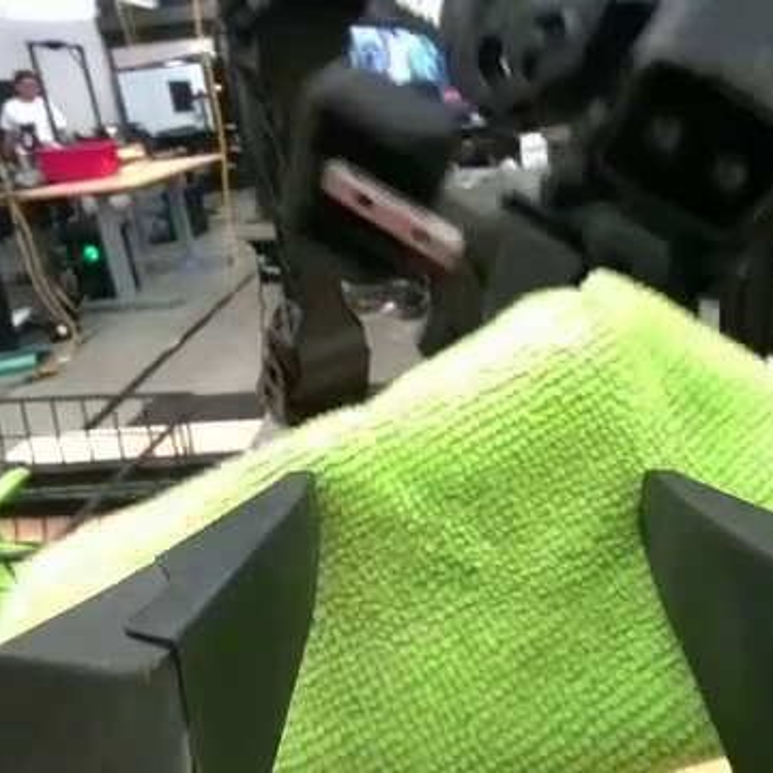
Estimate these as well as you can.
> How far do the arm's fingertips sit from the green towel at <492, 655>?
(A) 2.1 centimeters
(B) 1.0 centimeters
A
